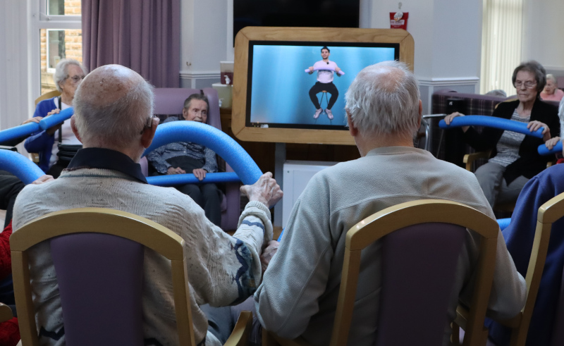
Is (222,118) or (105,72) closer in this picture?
(105,72)

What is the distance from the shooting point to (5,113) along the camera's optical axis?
5.28 meters

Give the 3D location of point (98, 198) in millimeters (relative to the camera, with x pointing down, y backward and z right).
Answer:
(53, -1183, -381)

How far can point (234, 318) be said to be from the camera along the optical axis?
1.60 meters

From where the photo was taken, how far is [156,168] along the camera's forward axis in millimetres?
3586

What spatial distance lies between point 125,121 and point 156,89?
2.82m

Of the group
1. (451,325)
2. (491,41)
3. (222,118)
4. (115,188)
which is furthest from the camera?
(491,41)

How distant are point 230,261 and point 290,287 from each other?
0.54 ft

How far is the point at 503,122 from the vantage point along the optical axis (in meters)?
3.34

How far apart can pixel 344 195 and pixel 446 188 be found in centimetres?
22

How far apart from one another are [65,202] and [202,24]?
3885 mm

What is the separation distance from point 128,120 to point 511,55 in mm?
7447

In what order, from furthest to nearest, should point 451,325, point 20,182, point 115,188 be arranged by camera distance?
1. point 20,182
2. point 451,325
3. point 115,188

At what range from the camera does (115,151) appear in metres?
1.22

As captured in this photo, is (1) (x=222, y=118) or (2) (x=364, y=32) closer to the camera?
(2) (x=364, y=32)

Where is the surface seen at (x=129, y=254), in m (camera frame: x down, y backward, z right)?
(0.15, -1.06, -0.28)

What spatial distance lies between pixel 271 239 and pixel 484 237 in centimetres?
60

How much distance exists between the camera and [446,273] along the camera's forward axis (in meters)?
1.17

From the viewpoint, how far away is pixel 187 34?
4789 mm

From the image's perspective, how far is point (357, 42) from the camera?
141 inches

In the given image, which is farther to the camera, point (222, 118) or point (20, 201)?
point (222, 118)

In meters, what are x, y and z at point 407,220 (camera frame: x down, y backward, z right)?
(0.09, -1.10, 0.24)

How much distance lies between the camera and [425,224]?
44.0 inches
